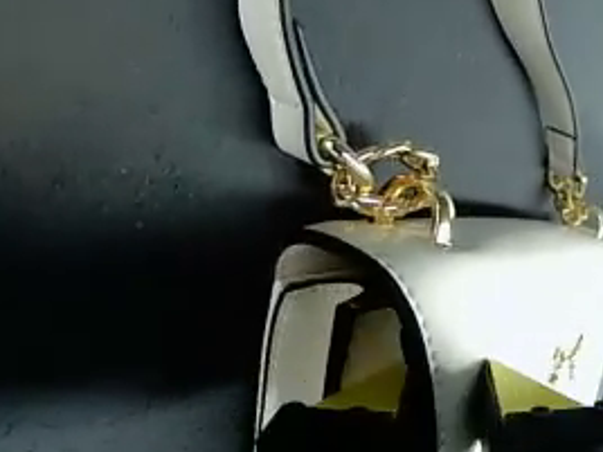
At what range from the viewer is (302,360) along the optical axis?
11.8 cm

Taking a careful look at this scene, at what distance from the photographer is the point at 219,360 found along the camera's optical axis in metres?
0.115

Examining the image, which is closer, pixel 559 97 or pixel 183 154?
pixel 183 154

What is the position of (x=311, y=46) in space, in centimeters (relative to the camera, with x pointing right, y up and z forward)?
(0.1, 4.1, 10.6)

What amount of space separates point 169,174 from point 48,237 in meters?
0.028

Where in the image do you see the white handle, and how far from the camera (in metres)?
(273,25), 0.086 metres

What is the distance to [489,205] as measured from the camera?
0.591 feet

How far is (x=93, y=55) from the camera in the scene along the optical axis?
0.077m

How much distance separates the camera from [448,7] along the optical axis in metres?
0.130

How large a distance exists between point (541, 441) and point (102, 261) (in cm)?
8.8

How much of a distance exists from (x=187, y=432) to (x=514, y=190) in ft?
0.532

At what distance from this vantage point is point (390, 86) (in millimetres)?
126

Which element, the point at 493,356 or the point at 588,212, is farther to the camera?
the point at 588,212

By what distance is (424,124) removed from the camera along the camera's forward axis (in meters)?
0.140

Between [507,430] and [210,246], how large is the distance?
0.072 meters

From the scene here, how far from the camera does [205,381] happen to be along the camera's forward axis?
4.48 inches

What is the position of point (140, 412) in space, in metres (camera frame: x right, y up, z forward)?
(-0.041, -0.043, 0.103)
